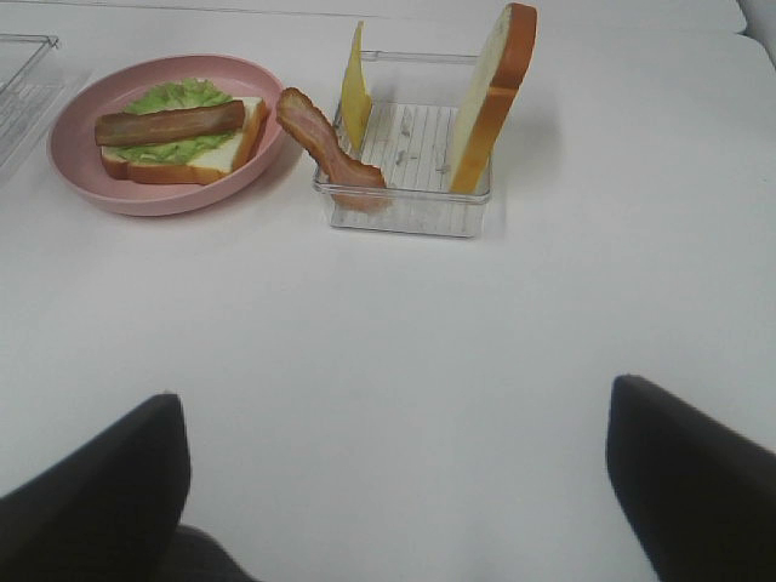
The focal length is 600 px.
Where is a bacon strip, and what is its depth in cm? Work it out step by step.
Location: (176, 124)
Endpoints: (95, 132), (243, 116)
Size in pixels = sqrt((243 - 95)^2 + (132 - 116)^2) = 149 px
Actual size ≈ 12.2 cm
Distance from the camera = focal length * actual size / size in pixels = 600 * 12.2 / 149 = 49.1 cm
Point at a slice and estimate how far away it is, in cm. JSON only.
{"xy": [505, 57], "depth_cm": 40.4}
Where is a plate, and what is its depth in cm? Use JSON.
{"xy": [74, 154], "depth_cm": 52.7}
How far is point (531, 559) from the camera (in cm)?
32.2
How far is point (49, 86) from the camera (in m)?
0.615
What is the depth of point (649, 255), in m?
0.456
